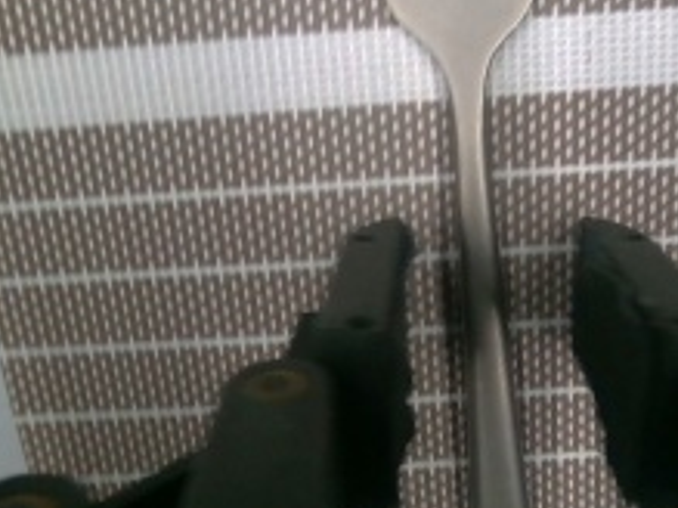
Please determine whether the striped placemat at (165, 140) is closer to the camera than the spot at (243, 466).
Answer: nope
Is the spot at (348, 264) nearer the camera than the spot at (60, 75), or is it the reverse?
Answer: spot at (348, 264)
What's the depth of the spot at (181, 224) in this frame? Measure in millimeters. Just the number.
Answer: 115
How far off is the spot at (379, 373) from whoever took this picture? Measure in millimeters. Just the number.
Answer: 70
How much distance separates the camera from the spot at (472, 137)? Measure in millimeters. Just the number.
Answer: 100
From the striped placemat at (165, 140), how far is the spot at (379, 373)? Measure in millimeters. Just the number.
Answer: 60
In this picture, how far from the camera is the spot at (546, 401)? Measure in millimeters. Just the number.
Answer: 115
